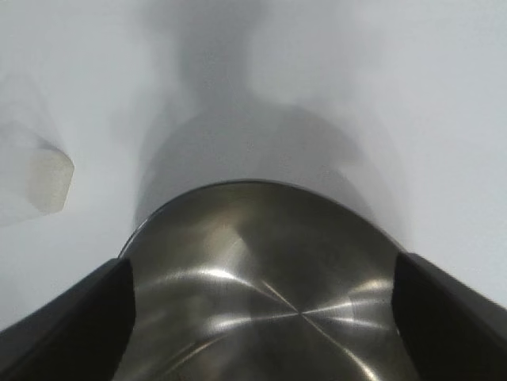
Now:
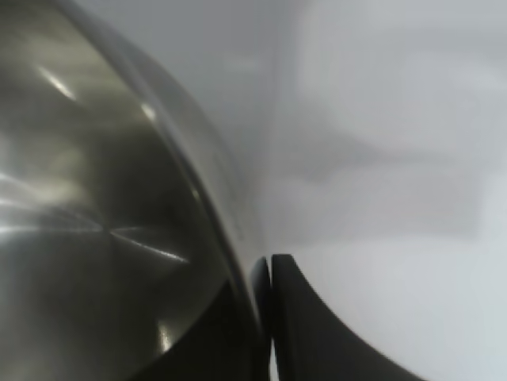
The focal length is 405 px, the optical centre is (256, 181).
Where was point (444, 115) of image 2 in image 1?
[398, 168]
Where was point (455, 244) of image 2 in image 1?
[409, 246]
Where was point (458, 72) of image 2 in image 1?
[404, 144]
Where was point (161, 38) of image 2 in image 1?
[218, 120]
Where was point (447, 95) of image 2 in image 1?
[399, 157]
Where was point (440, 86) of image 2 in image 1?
[395, 152]
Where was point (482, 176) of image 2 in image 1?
[422, 204]
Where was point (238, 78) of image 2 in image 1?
[270, 145]
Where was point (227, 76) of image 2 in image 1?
[263, 144]
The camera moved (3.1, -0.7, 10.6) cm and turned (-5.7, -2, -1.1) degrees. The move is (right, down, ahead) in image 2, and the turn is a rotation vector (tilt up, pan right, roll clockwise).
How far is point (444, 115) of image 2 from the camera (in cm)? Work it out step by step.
Match in image 1: (398, 168)
Lens distortion: small
Corrected for the turn = (398, 168) rotated by (5.7, 2, 1.1) degrees = (416, 130)
Disparity in x = 416 - 444 = -28 px
Pixels from centre = 416 - 256 = 160 px
Depth = (focal length × move right - pixels from centre × move ahead) / disparity = (405 × 3.1 - 160 × 10.6) / (-28) = (1255.5 - 1696) / (-28) = -440.5 / (-28) = 15.7 cm
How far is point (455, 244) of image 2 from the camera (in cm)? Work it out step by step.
Match in image 1: (409, 246)
Lens distortion: small
Corrected for the turn = (409, 246) rotated by (5.7, 2, 1.1) degrees = (423, 209)
Disparity in y = 209 - 244 = -35 px
Pixels from centre = 209 - 181 = 28 px
Depth = (focal length × move down - pixels from centre × move ahead) / disparity = (405 × (-0.7) - 28 × 10.6) / (-35) = (-283.5 - 296.8) / (-35) = -580.3 / (-35) = 16.6 cm
